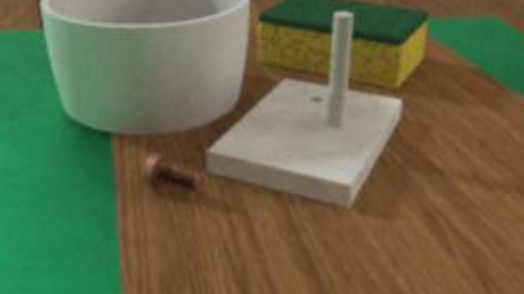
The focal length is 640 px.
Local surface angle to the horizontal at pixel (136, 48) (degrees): 88°
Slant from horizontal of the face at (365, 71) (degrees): 90°
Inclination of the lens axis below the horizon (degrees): 29°
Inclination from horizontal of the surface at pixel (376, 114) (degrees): 0°
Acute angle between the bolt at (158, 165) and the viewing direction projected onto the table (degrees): 62°
